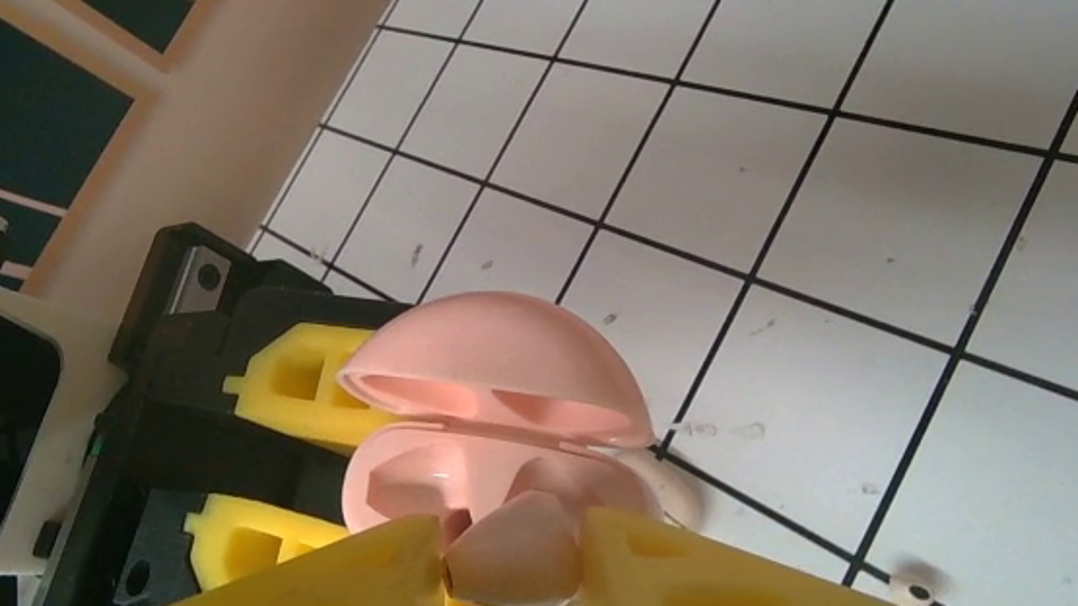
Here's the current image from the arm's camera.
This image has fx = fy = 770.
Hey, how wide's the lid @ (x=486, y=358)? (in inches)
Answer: Around 0.8 inches across.
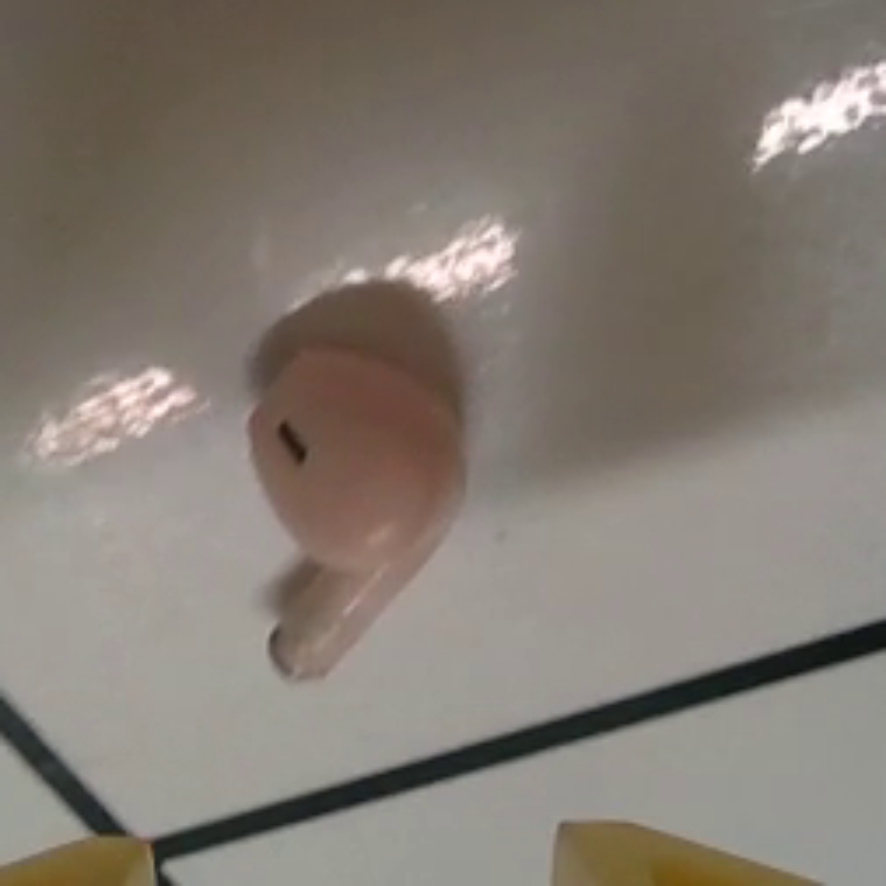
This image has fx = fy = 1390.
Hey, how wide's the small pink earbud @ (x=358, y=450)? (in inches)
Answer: Around 0.5 inches across.
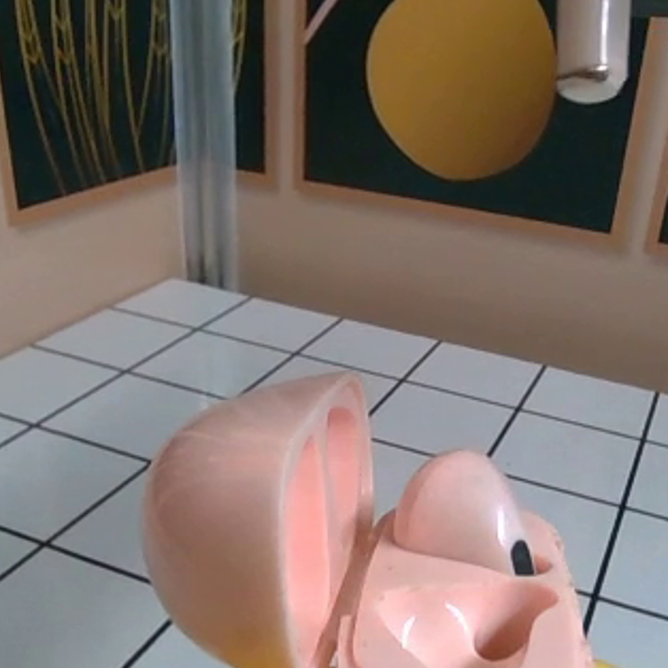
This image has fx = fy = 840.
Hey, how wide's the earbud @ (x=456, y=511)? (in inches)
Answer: Around 0.5 inches across.
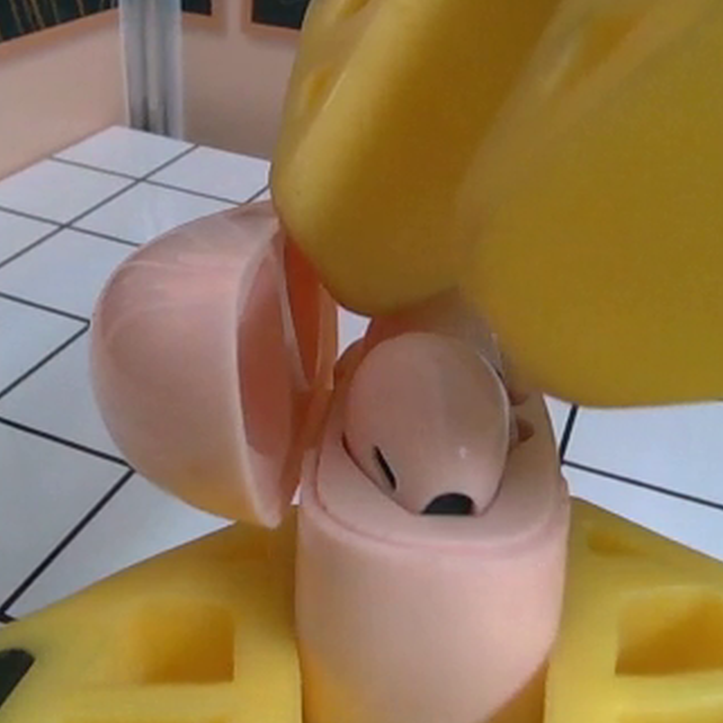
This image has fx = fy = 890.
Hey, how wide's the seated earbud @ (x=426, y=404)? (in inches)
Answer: Around 0.5 inches across.
